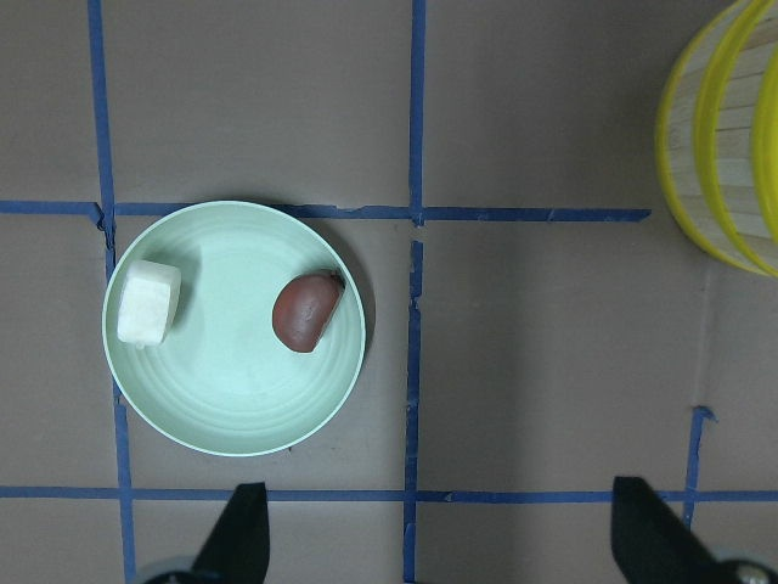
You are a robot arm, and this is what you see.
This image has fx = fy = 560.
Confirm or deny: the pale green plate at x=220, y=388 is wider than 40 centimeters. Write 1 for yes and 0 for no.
0
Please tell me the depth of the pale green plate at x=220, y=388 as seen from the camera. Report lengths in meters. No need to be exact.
about 0.46 meters
